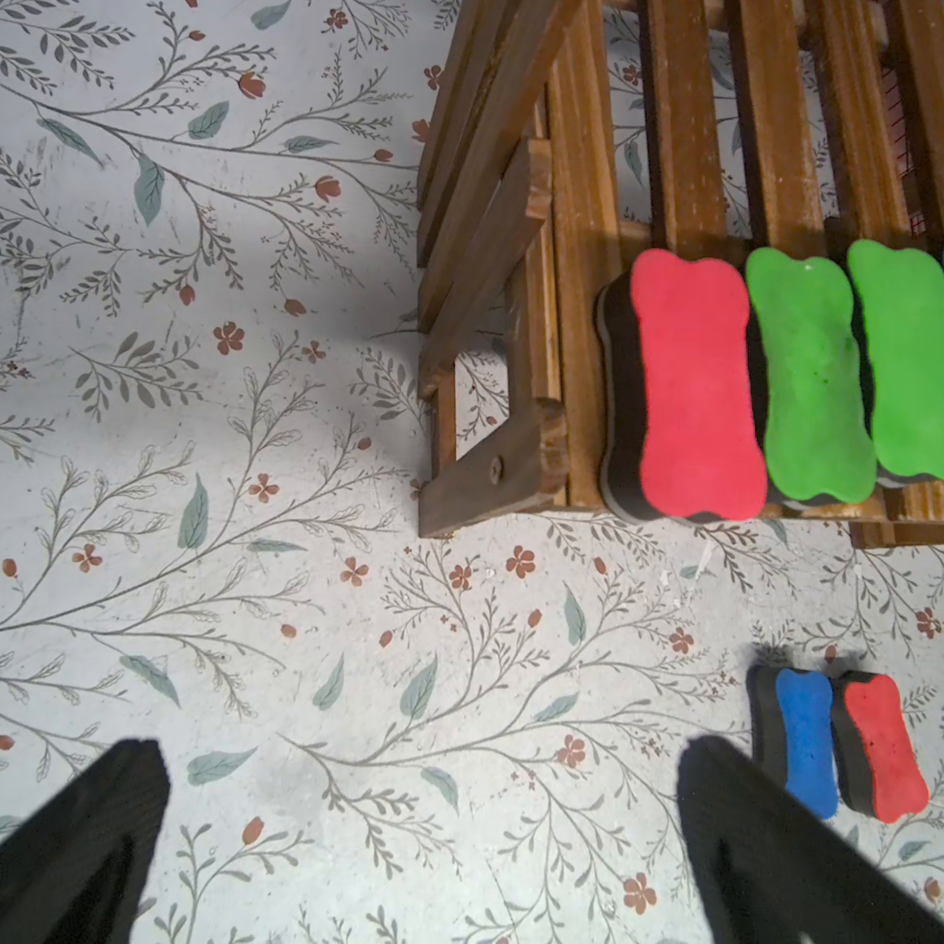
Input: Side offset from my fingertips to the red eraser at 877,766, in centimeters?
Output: 25.5 right
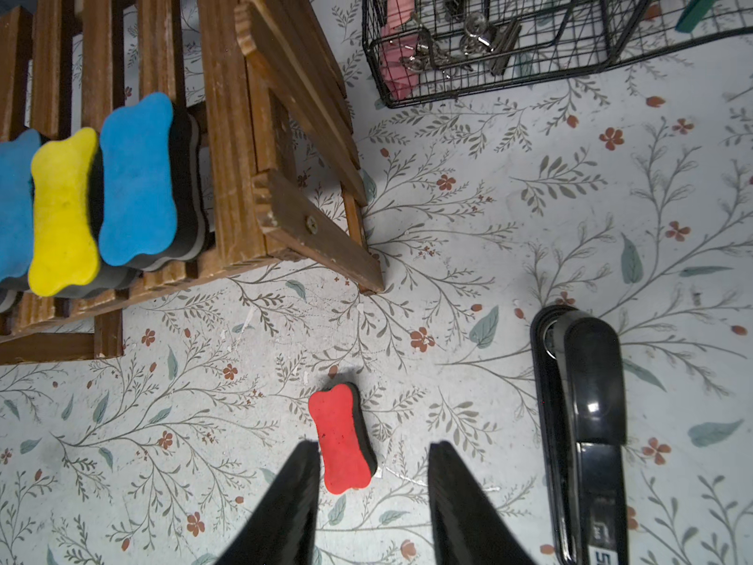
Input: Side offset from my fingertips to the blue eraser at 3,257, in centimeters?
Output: 18.5 left
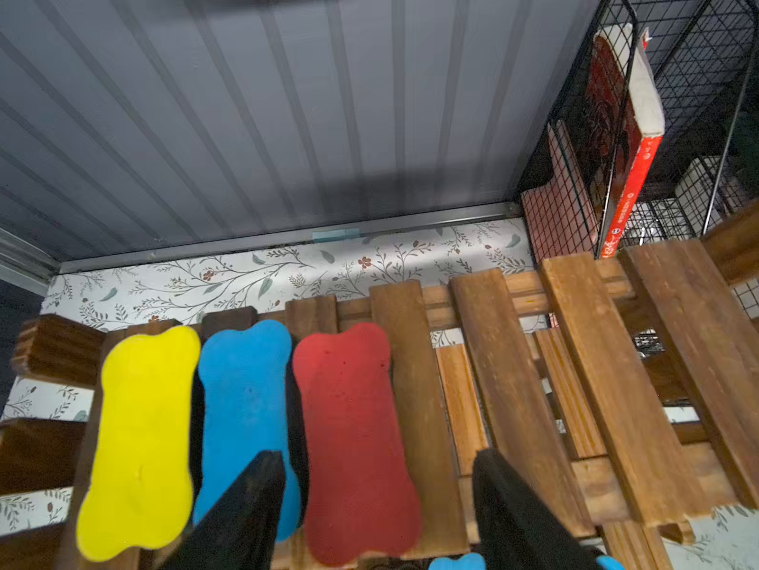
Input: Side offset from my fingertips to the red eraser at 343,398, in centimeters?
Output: 1.0 left
